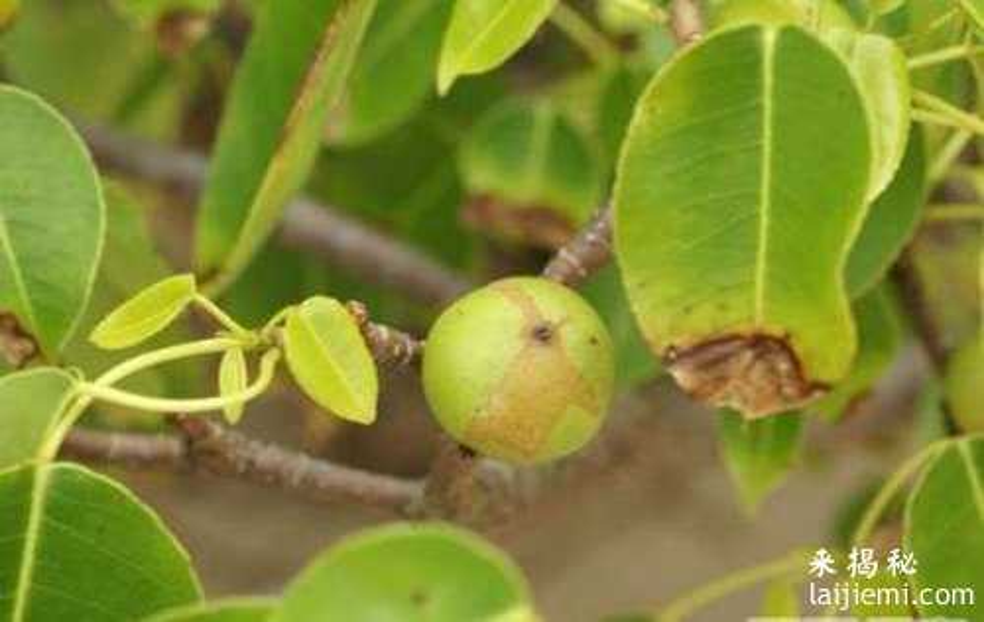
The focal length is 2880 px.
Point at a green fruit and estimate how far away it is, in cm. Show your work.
Pixel: (520, 371)
Endpoints: (424, 359), (611, 380)
Apparent span = √((611 − 424)² + (380 − 359)²) = 188 px
Physical span ≈ 3.1 cm
Depth = focal length × physical span / apparent span = 2880 × 3.1 / 188 = 47.5 cm
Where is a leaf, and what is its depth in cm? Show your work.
Pixel: (744, 215)
Endpoints: (740, 408), (748, 26)
Apparent span = √((748 − 740)² + (408 − 26)²) = 382 px
Physical span ≈ 6.2 cm
Depth = focal length × physical span / apparent span = 2880 × 6.2 / 382 = 46.7 cm
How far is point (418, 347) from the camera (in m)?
0.498
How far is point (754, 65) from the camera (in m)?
0.467
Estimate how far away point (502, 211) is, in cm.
67.2
